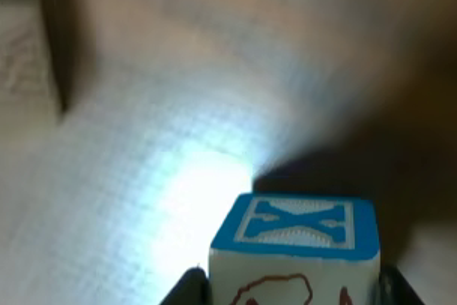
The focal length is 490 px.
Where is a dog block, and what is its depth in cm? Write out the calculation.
Position in the image: (293, 259)
Edges: (212, 296), (372, 304)
Apparent size = √((372 - 212)² + (304 - 296)²) = 160 px
Physical size ≈ 2.6 cm
Distance from the camera = focal length · physical size / apparent size = 490 · 2.6 / 160 = 8.0 cm
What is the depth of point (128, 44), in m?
0.116
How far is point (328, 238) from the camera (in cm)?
8.4
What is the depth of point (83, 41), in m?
0.118
